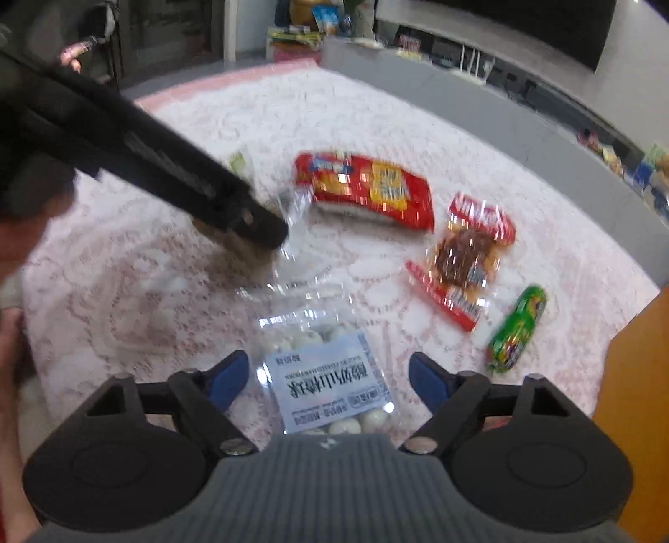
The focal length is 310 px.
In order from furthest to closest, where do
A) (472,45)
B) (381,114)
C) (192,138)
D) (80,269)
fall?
(472,45)
(381,114)
(192,138)
(80,269)

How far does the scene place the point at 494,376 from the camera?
170 millimetres

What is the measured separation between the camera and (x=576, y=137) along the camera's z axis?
1.068m

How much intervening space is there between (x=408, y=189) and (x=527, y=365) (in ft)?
0.540

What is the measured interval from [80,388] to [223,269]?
0.405ft

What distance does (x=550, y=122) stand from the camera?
43.11 inches

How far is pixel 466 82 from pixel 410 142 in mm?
1306

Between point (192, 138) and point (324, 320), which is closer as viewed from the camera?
point (324, 320)

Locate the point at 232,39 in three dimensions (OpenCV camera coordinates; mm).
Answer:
(-775, -1935, 1861)

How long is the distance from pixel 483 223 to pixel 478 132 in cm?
142.9

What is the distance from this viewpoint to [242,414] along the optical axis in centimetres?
14.4

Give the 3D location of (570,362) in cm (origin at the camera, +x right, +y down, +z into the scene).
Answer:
(18.2, 6.1, 17.9)

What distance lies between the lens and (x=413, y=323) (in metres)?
0.190

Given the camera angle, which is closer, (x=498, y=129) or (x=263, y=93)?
(x=263, y=93)

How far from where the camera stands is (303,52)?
63.86 inches

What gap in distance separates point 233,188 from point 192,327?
0.100 metres

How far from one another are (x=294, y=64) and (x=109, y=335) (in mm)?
660

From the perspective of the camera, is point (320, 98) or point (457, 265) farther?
point (320, 98)

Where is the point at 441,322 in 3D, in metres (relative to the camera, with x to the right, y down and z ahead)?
(0.072, 0.026, 0.192)

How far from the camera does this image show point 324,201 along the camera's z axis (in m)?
0.223

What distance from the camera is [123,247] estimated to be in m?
0.200

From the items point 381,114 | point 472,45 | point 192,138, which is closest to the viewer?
point 192,138

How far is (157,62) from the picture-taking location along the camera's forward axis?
183.9 cm
